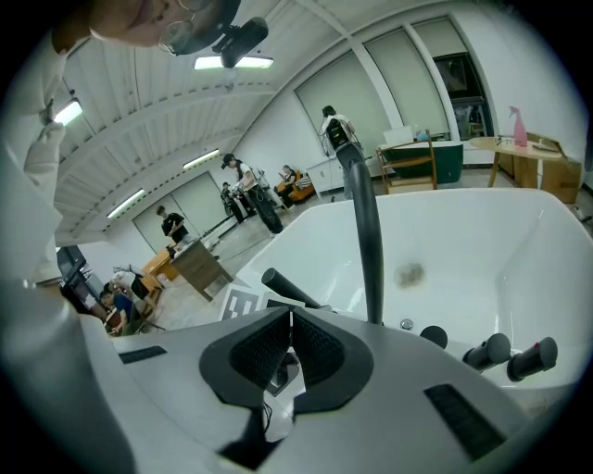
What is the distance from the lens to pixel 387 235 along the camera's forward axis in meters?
0.732

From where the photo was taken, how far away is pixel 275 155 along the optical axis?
12.126 ft

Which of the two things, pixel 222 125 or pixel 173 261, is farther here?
pixel 222 125

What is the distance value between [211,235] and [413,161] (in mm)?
5721

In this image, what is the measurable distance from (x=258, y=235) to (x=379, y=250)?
304.6 cm

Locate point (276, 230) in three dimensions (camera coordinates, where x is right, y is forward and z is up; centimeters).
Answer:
(-35.1, 262.8, 14.6)

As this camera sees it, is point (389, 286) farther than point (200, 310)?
No

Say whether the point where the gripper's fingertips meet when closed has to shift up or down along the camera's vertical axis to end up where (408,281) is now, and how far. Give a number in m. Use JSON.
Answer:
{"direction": "down", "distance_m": 0.188}

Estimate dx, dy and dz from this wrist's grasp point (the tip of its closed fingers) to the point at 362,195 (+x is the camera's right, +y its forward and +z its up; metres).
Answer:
(0.078, 0.030, 0.098)

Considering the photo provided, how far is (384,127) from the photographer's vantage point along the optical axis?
6.396ft

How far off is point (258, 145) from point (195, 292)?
13.978 ft

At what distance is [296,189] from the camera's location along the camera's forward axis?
3284 millimetres

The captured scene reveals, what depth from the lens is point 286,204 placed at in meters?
3.488

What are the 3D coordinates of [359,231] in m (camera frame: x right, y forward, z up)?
(0.067, 0.136, 0.007)

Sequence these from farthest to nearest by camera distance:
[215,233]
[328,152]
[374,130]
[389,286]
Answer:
[215,233] > [328,152] > [374,130] > [389,286]

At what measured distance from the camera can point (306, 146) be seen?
3062 millimetres

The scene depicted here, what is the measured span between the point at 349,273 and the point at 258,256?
0.634 meters

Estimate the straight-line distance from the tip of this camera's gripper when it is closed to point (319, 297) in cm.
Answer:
88.8

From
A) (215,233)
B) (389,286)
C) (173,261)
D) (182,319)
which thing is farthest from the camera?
(215,233)

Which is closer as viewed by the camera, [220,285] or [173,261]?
[173,261]

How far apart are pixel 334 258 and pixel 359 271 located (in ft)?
0.671

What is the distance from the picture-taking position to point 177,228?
262.1 centimetres

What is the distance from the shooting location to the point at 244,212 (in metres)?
5.148

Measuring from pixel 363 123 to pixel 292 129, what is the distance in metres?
1.679

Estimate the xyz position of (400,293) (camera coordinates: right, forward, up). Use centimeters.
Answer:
(58.9, 64.7, -30.3)

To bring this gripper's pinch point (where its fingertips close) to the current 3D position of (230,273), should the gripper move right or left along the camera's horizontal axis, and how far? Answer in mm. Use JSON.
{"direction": "left", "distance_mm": 1083}

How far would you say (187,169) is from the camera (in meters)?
3.995
